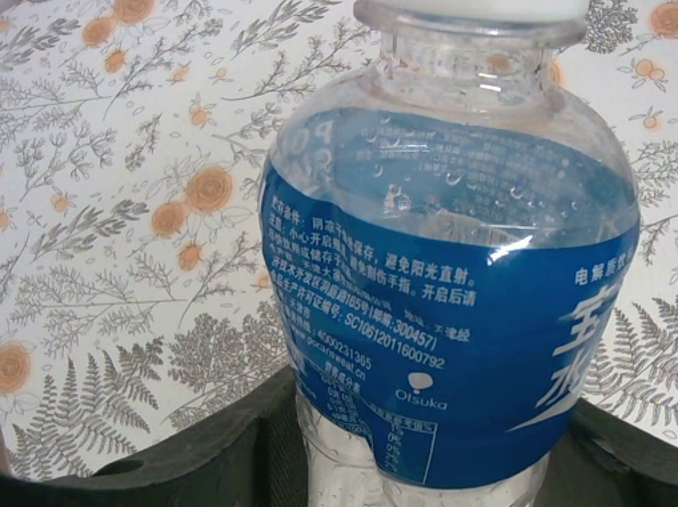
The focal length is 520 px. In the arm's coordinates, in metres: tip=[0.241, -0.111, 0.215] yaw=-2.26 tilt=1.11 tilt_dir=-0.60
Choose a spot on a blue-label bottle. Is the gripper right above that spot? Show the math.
Blue-label bottle: pixel (446, 292)
Where the gripper would land: (418, 370)
Error right in the picture ≈ 0.018 m
Error up in the picture ≈ 0.003 m
Picture right, in the arm's axes = (cos(yaw), sin(yaw)) = (cos(-2.26), sin(-2.26)) = (-0.636, -0.772)
Picture up, in the arm's axes = (-sin(yaw), cos(yaw)) = (0.772, -0.636)
Move = error right * picture right + error up * picture up = 0.018 * (-0.636, -0.772) + 0.003 * (0.772, -0.636) = (-0.009, -0.016) m
Target = tip + move = (0.241, -0.111) + (-0.009, -0.016) = (0.232, -0.127) m
Length of the move = sqrt((-0.009)^2 + (-0.016)^2) = 0.018 m
Lined up (within 0.02 m)? 0.018 < 0.02, so yes
